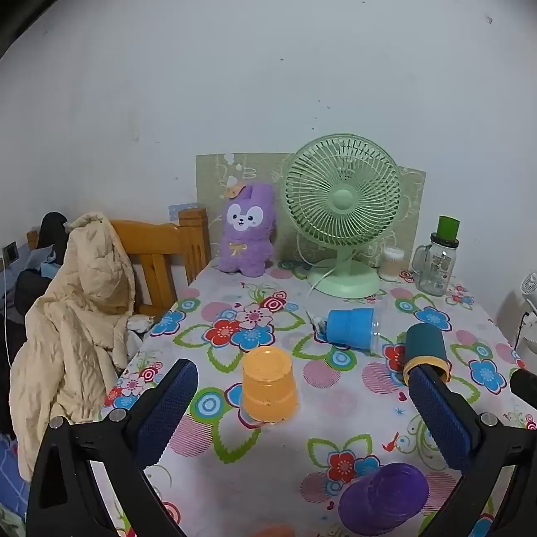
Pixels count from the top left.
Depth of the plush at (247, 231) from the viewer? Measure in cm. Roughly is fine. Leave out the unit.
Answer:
57
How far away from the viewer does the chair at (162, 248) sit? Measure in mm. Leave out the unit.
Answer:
649
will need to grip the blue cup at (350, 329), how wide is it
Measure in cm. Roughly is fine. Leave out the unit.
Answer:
7
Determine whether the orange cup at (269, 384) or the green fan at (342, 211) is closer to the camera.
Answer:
orange cup
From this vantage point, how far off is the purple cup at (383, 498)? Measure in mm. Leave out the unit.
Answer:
135
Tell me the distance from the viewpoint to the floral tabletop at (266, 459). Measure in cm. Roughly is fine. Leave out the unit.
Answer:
23
